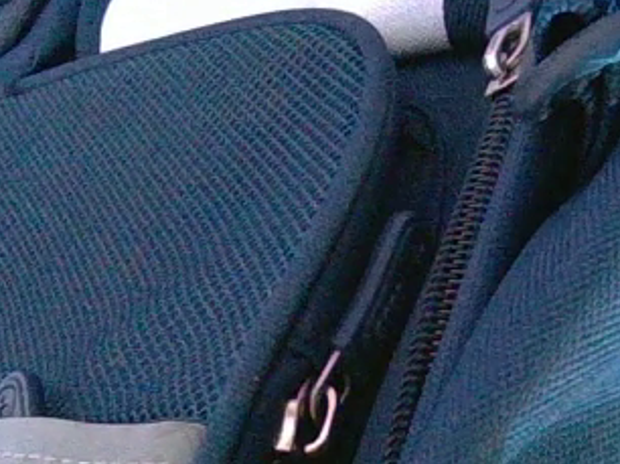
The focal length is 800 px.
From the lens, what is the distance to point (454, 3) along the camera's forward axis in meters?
0.17

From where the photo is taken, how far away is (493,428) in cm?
8.0

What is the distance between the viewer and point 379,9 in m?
0.17

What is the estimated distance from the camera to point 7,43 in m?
0.25

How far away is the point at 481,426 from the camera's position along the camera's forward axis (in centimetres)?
8.1

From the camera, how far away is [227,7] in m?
0.20

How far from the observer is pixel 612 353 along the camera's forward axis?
0.294ft

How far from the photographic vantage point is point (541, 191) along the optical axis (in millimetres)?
107
